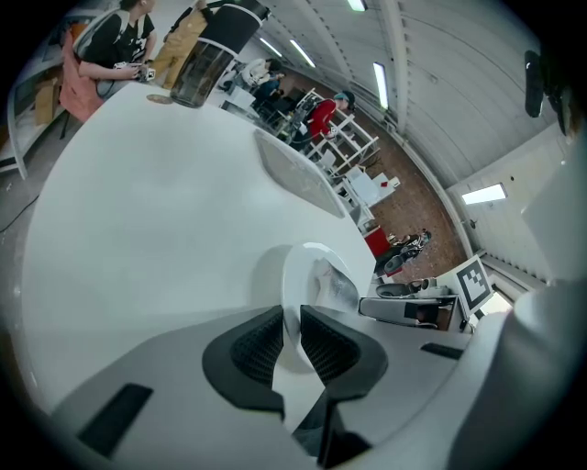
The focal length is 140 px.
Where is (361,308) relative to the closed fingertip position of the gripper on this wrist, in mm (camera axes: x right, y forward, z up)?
(91, 61, -49)

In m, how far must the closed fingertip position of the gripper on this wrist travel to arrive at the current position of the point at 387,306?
0.122

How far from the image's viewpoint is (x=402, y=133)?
101.99 inches

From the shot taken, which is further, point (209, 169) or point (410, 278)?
point (410, 278)

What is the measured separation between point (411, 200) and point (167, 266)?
14.355ft

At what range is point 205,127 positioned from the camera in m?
0.198

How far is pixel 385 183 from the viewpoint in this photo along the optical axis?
9.177 ft

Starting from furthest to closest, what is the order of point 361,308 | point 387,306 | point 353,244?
point 353,244
point 361,308
point 387,306

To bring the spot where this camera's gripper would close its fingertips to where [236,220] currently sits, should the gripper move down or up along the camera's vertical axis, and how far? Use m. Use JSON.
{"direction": "up", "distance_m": 0.071}

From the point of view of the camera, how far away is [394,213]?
3180 mm

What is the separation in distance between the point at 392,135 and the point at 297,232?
4.515m

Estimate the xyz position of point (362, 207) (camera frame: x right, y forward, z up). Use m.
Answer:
(0.842, 1.527, 0.337)

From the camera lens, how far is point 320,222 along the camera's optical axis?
12.77 inches

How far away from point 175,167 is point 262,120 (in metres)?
4.834

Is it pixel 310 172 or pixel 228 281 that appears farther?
pixel 310 172

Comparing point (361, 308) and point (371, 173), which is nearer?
point (361, 308)

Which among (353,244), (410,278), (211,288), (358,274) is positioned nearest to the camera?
(211,288)

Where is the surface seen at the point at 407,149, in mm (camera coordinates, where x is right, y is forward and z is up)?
(2915, 2545, 2195)

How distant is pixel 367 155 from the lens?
10.695 feet

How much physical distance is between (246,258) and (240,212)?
0.060 meters

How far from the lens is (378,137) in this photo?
2.743 meters

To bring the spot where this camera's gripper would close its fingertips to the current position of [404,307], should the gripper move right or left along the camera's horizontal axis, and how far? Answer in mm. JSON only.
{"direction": "right", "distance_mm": 127}

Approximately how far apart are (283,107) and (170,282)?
472.1 cm

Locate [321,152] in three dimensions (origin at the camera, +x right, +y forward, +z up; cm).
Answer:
(84.3, 355.4, 237.2)

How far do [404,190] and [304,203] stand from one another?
13.462 ft

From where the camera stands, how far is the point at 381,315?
14.7 cm

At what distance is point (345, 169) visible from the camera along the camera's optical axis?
3472 mm
